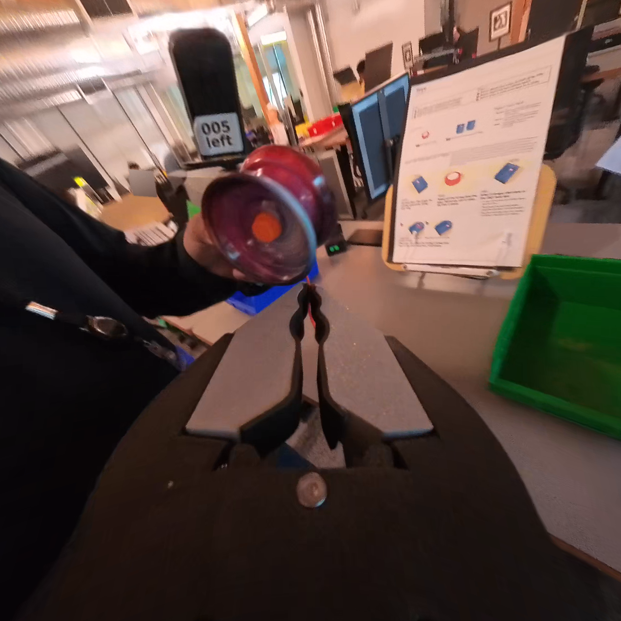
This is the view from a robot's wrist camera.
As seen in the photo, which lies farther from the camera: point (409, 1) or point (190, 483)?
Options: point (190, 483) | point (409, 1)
point (409, 1)
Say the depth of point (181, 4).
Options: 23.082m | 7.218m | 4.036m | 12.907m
4.036m
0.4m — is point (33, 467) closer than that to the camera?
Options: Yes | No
Yes
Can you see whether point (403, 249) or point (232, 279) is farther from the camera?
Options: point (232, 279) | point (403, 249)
point (403, 249)
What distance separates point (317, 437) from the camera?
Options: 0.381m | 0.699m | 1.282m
1.282m
